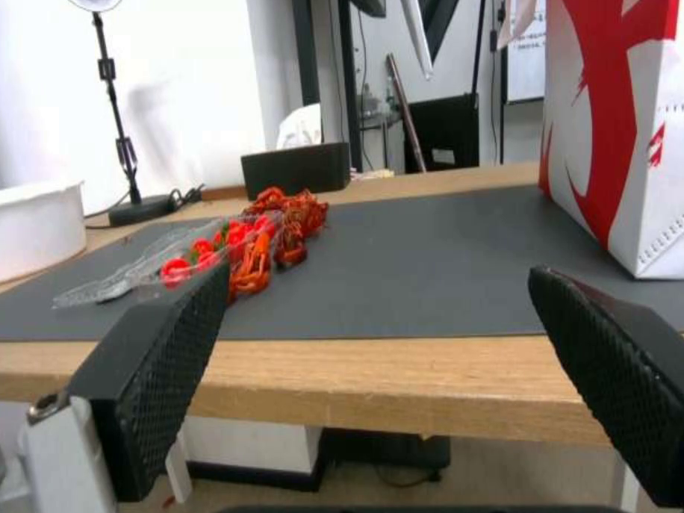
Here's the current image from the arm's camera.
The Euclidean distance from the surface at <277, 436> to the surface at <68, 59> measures 1028 millimeters.
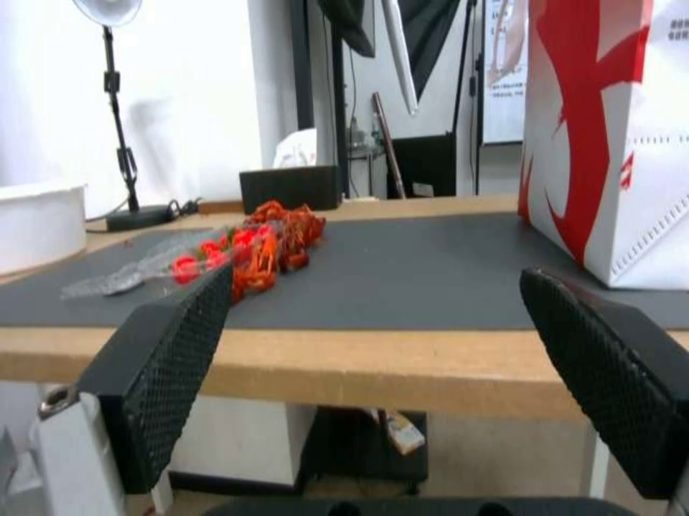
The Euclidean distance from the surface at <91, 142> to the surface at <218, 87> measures 438 millimeters.
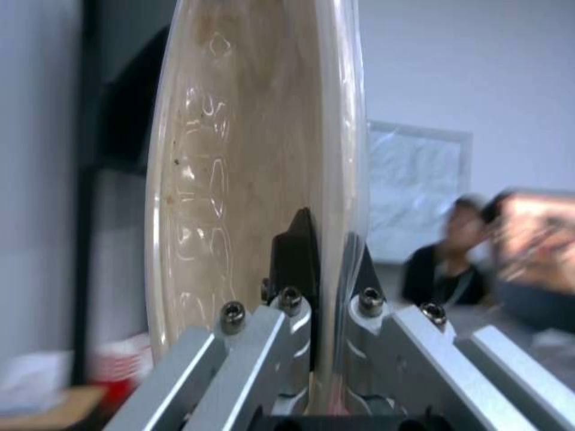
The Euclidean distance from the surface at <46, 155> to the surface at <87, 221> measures 194 millimeters.
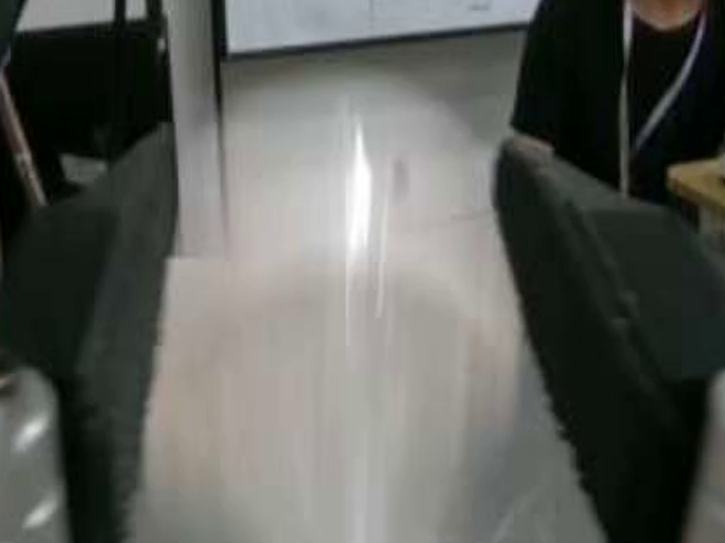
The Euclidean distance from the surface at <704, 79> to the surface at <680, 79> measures 48 millimeters.
